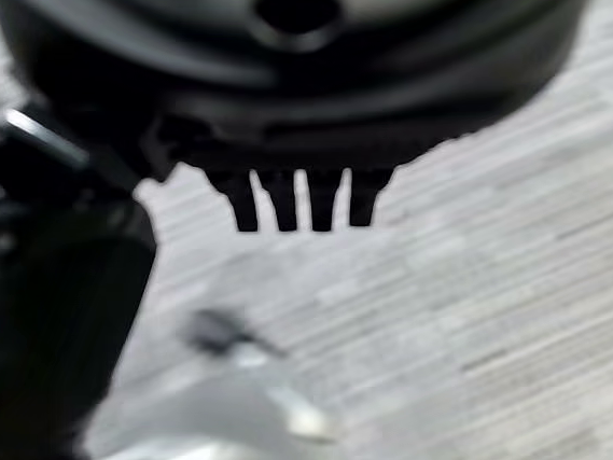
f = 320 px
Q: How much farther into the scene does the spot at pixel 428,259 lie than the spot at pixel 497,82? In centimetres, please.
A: About 51.7 cm
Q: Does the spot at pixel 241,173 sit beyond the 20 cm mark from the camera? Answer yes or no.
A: No
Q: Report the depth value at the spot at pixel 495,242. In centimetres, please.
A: About 56.9 cm
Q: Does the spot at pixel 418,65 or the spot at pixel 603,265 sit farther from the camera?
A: The spot at pixel 603,265
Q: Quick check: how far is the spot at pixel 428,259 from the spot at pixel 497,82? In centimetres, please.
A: About 55.4 cm
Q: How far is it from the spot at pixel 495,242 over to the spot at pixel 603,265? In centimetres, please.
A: About 18.0 cm
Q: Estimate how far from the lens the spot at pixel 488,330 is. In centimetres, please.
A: About 53.5 cm
